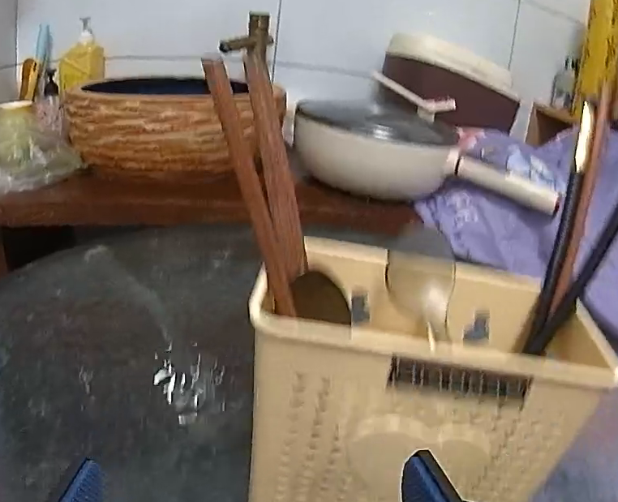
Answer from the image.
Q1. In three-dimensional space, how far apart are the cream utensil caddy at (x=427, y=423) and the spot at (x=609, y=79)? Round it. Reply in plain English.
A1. The cream utensil caddy at (x=427, y=423) and the spot at (x=609, y=79) are 121cm apart.

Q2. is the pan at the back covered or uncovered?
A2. it's covered with a lid.

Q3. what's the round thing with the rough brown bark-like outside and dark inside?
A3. it looks like a basin, with a tap standing behind it.

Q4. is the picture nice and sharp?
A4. no, it's a bit blurry, like the camera was moving.

